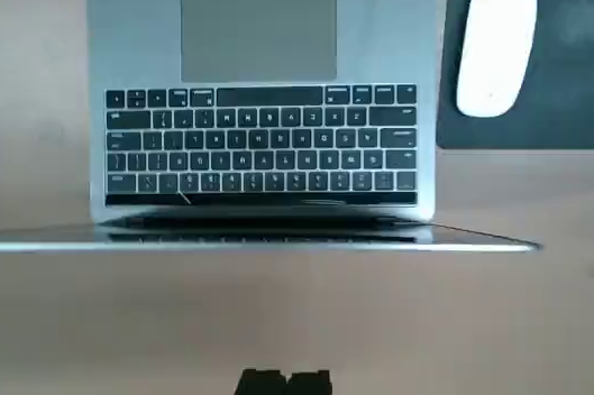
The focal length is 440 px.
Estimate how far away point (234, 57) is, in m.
0.375
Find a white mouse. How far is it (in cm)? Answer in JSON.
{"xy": [503, 9], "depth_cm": 36.6}
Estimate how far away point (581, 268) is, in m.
0.475
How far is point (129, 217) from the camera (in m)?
0.405
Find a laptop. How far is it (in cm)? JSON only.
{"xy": [248, 101], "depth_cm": 37.8}
